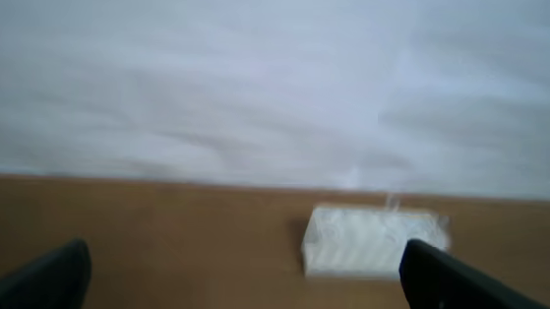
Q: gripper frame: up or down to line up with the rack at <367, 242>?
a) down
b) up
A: a) down
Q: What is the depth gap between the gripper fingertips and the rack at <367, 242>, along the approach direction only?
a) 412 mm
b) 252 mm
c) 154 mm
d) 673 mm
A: b) 252 mm
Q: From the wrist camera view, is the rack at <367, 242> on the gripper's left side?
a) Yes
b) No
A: b) No
